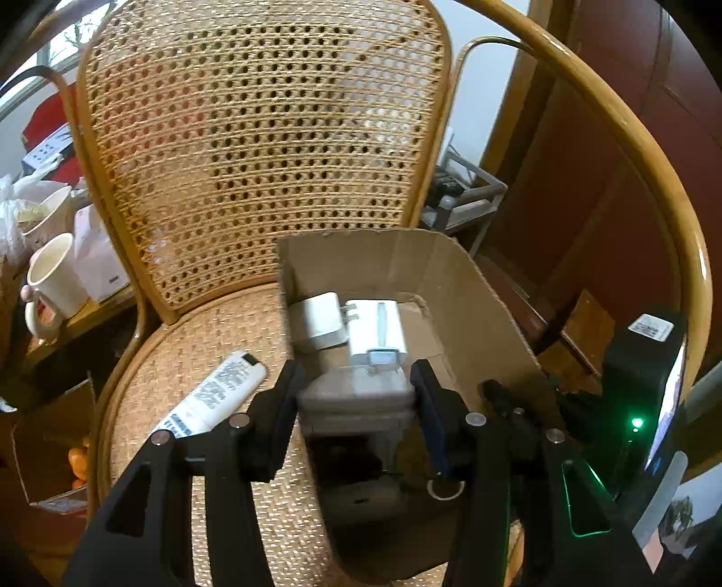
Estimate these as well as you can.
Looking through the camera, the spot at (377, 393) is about 95 millimetres away.
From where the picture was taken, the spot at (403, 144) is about 258 millimetres away.
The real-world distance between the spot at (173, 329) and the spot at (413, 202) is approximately 313 millimetres.
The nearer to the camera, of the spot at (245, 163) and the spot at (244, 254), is the spot at (245, 163).
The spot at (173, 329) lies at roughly 271 millimetres from the camera.
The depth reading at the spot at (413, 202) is 298 millimetres.
